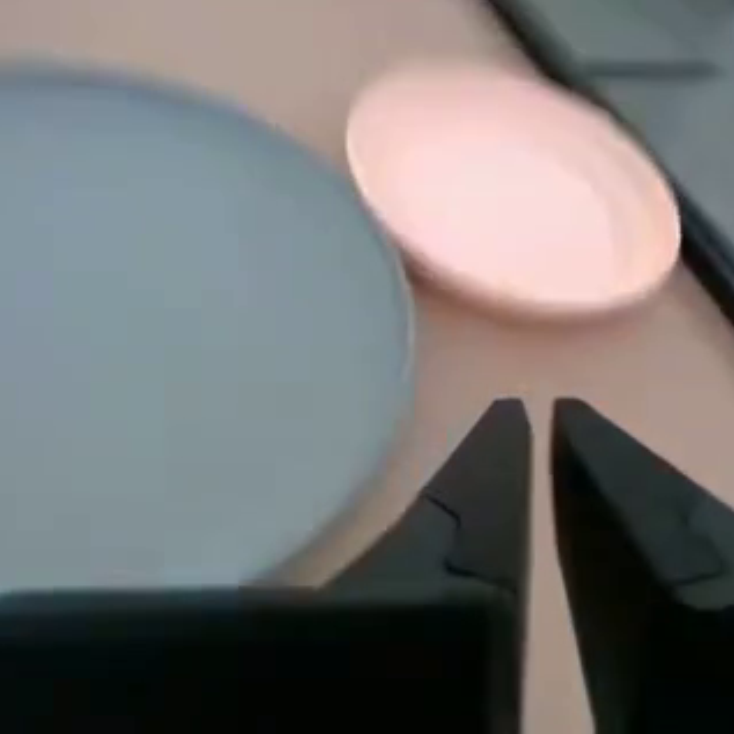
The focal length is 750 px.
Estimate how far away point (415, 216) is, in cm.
37.9
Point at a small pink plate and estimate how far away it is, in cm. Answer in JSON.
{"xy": [515, 191], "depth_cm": 41.9}
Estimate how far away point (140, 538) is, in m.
0.238
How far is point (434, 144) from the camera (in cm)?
42.4
